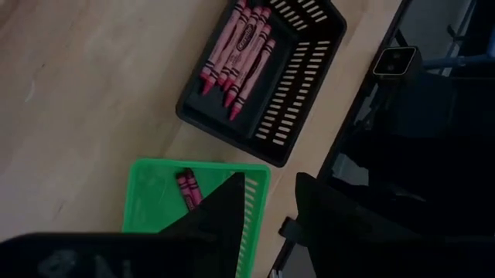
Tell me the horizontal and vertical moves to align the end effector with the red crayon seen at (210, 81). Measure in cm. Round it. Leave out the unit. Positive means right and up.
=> (-5, 3)
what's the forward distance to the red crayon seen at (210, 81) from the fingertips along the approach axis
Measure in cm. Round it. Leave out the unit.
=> 13
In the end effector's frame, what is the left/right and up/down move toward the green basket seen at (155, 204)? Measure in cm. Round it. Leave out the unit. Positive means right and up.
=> (-10, -8)
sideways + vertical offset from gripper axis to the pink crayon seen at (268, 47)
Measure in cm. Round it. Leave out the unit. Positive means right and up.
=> (1, 6)
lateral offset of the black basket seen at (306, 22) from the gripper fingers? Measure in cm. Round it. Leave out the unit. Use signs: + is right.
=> 5
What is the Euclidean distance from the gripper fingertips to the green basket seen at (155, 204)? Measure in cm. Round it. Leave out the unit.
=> 16
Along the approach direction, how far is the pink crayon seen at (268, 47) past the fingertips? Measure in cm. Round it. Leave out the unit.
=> 17
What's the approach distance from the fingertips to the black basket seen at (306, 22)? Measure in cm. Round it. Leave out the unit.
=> 18
